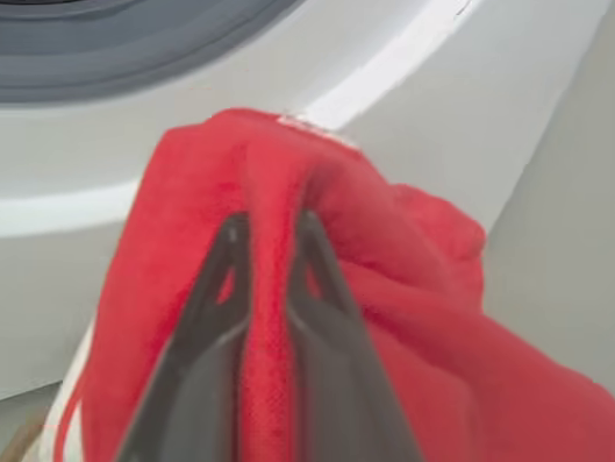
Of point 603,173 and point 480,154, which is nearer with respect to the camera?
point 480,154

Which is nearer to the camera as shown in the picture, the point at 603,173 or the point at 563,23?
the point at 563,23

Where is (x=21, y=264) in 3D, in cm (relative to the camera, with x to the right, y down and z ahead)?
(-17.7, 2.1, 34.9)

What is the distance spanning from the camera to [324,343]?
75 millimetres

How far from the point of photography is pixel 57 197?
13.21 inches

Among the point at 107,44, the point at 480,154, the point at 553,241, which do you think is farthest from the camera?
the point at 553,241

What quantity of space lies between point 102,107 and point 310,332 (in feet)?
0.861

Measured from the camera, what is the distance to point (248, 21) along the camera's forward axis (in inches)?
11.36

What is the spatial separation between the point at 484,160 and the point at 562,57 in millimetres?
96

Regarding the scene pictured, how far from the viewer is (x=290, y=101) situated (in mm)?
346

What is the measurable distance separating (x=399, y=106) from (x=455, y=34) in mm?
54

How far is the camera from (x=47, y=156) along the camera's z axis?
31.3 centimetres

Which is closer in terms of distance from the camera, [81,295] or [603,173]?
[81,295]

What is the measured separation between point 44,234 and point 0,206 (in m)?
0.029

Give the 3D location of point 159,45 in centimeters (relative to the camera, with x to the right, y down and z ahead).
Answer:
(-7.5, -9.4, 28.3)

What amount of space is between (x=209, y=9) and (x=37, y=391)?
1.278 feet

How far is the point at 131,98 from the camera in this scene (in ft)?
0.992

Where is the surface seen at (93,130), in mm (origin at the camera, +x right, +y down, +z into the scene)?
(-119, -56, 312)

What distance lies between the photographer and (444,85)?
353 mm

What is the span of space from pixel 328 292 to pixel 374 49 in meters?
0.280

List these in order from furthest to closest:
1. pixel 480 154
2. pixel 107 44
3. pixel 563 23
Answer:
pixel 480 154 → pixel 563 23 → pixel 107 44

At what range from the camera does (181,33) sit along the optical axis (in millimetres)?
282

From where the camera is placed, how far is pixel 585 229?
635 mm
